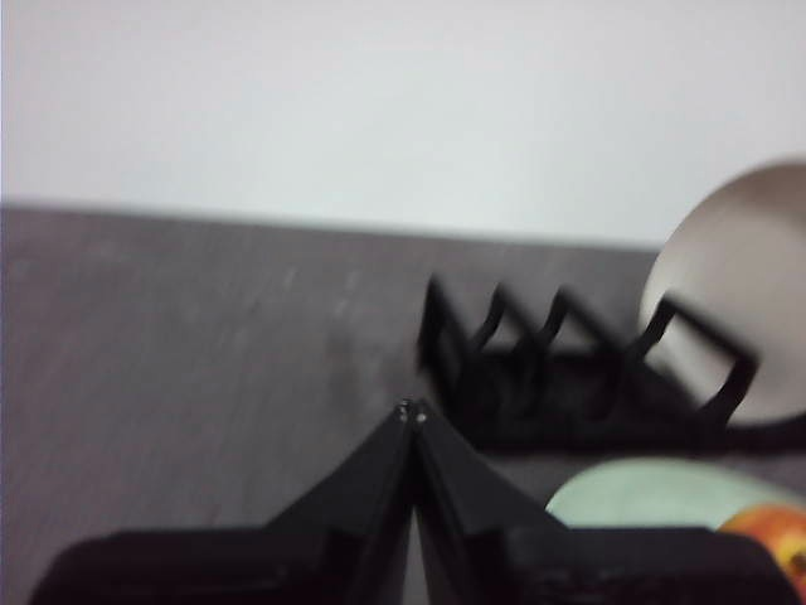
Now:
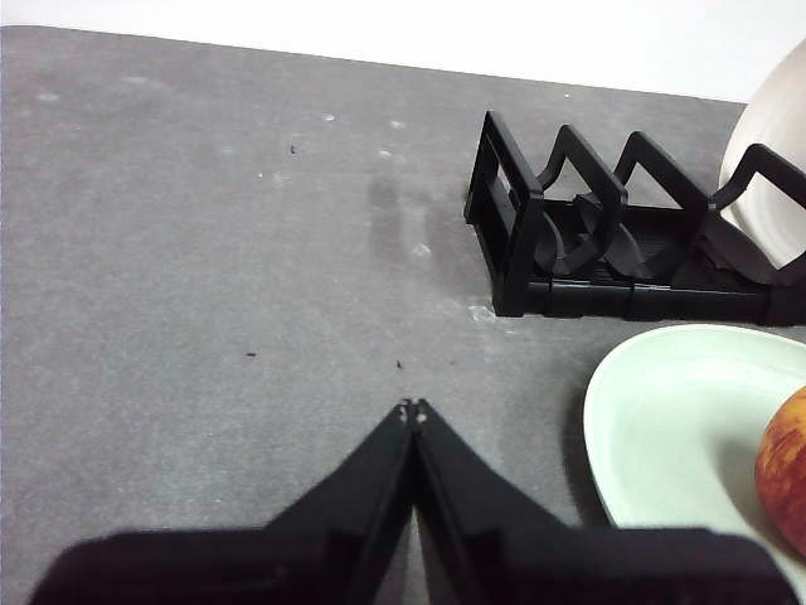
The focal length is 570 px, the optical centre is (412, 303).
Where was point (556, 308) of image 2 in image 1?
[504, 452]
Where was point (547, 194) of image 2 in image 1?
[488, 346]
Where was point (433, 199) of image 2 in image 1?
[386, 352]
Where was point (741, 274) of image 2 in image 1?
[667, 411]
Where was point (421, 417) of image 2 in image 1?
on the gripper
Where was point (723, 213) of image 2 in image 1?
[646, 358]
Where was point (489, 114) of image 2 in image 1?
[433, 275]
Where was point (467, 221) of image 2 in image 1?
[418, 370]
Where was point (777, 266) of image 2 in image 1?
[699, 404]
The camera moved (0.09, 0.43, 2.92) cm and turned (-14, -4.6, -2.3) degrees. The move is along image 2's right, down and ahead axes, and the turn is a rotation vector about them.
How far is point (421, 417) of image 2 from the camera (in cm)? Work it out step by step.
Match in image 1: it moves with the camera, so can't triangulate
Depth by eye ≈ 11.8 cm
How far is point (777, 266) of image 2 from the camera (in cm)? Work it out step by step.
Match in image 1: (699, 404)
Lens distortion: small
Corrected for the turn = (699, 404) rotated by (14, 4.6, 2.3) degrees = (752, 278)
Disparity in x = 752 - 777 = -25 px
Pixels from centre = 752 - 412 = 340 px
Depth = (focal length × move right - pixels from centre × move ahead) / disparity = (570 × 0.09 - 340 × 2.92) / (-25) = (51.3 - 992.8) / (-25) = -941.5 / (-25) = 37.7 cm
